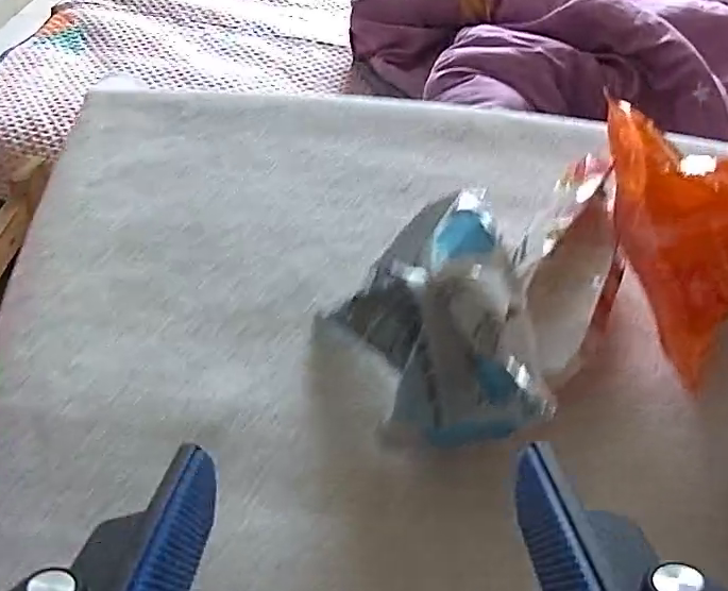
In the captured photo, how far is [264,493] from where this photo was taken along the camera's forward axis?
19.0 centimetres

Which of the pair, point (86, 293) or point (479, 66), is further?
point (479, 66)

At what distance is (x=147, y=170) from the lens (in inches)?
10.63

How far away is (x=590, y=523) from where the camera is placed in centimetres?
9.1

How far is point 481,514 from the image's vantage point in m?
0.194

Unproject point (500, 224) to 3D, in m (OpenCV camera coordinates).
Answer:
(0.058, -0.030, 0.277)

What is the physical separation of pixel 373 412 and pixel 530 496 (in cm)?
10.9

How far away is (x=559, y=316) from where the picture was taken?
206mm

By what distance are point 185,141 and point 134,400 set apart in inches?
5.19

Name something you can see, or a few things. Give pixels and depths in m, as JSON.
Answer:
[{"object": "orange bag", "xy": [713, 252], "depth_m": 0.223}]

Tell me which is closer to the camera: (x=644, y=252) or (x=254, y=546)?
(x=254, y=546)

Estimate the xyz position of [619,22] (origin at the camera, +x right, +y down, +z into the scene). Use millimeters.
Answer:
(313, -335, 714)

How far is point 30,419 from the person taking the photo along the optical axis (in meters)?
0.192

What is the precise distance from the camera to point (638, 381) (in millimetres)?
233

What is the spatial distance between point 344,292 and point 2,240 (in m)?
0.531

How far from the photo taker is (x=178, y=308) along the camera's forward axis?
228 millimetres

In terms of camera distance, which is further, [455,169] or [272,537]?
[455,169]

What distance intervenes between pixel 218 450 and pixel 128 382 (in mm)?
39
